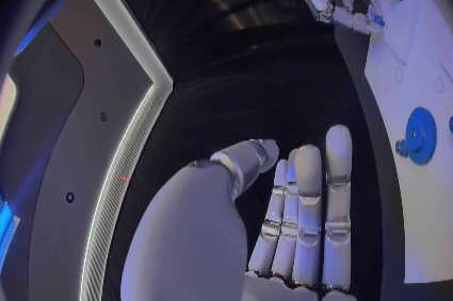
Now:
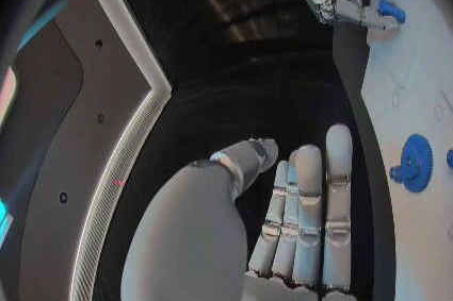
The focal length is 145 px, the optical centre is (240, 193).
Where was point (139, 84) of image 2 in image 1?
[140, 80]
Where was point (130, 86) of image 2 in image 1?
[132, 83]
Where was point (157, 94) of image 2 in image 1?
[158, 88]
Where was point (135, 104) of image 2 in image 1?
[138, 100]
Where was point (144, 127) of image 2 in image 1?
[147, 122]
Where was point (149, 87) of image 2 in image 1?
[151, 82]
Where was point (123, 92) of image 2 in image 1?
[124, 89]
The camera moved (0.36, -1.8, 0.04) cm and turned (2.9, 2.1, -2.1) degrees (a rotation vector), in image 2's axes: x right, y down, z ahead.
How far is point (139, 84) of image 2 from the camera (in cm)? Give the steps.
In image 1: (140, 80)
Lens distortion: too large to triangulate
Depth ≈ 130.1 cm
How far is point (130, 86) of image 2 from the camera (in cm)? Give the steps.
In image 1: (132, 83)
Lens distortion: too large to triangulate
Depth ≈ 122.4 cm
